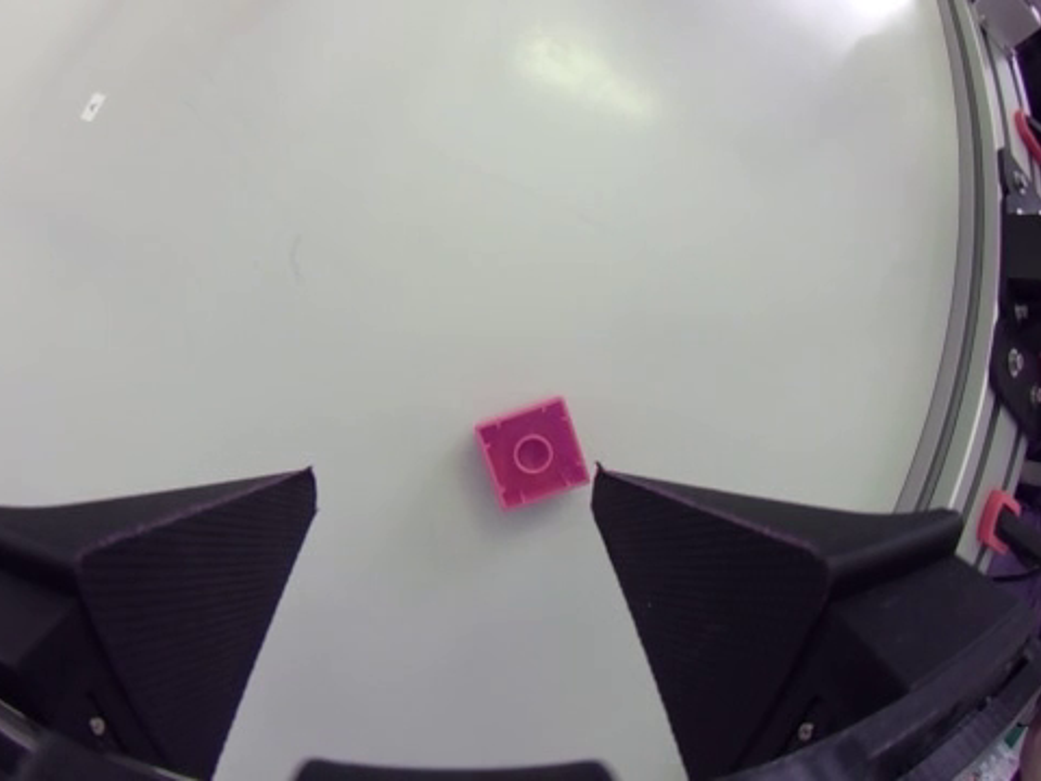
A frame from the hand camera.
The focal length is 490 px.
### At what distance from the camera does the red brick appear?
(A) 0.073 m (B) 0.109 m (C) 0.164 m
(C) 0.164 m

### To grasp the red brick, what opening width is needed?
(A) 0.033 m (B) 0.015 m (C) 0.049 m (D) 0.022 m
(A) 0.033 m

